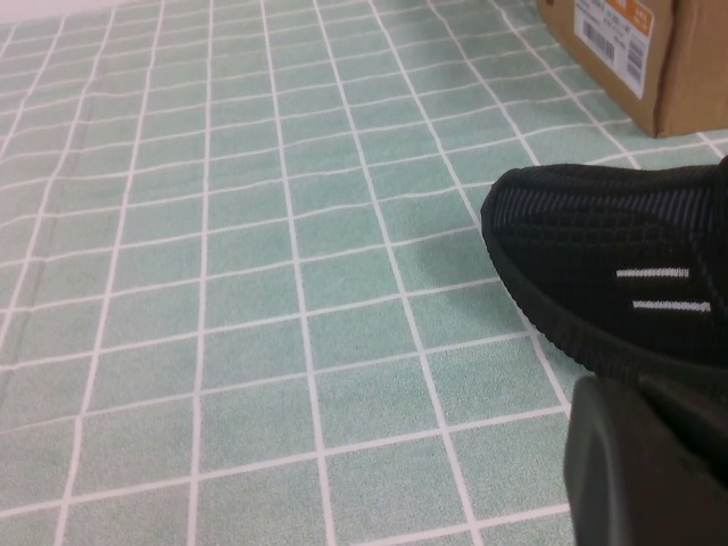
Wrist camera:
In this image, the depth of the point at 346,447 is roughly 25.8 centimeters.
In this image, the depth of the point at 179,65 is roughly 54.5 centimeters.
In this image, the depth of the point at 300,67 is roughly 52.0 centimeters.
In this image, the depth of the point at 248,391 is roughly 28.4 centimeters.
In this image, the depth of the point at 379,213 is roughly 37.0 centimeters.
